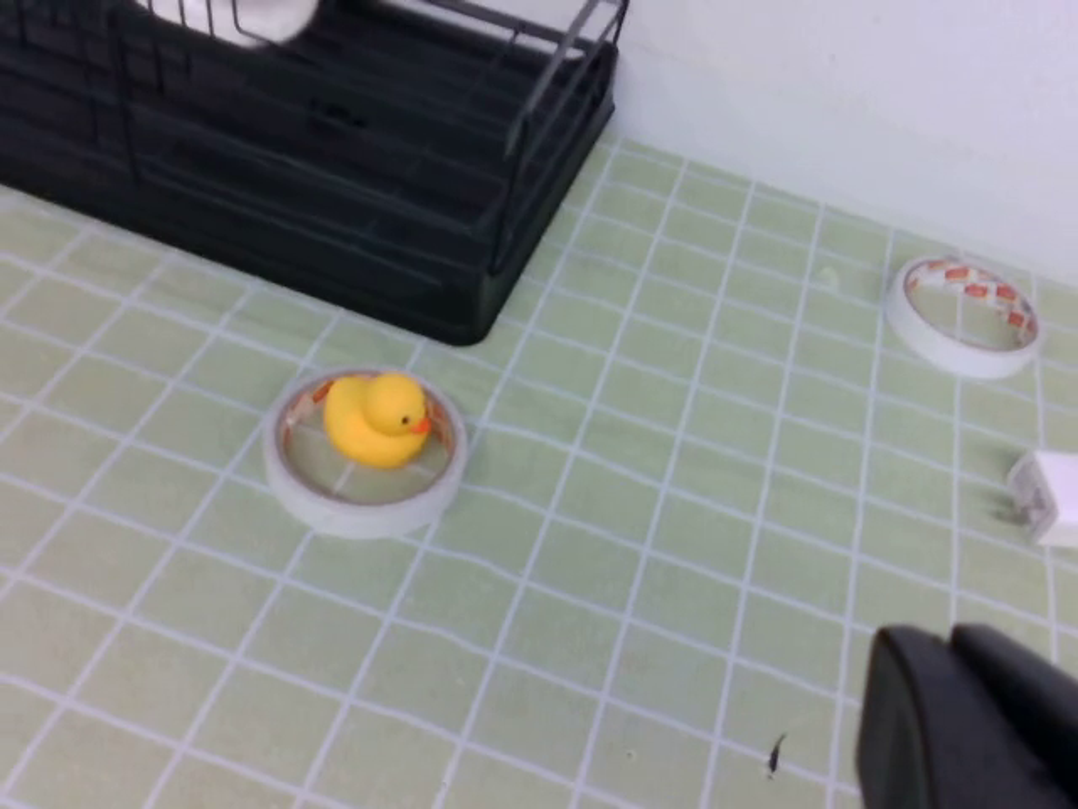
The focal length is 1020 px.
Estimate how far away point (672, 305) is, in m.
0.594
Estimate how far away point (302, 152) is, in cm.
60.9
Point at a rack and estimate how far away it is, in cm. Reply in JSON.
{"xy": [379, 164], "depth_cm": 61.2}
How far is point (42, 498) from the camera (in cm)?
43.7
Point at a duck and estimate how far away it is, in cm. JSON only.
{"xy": [376, 420], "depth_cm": 45.8}
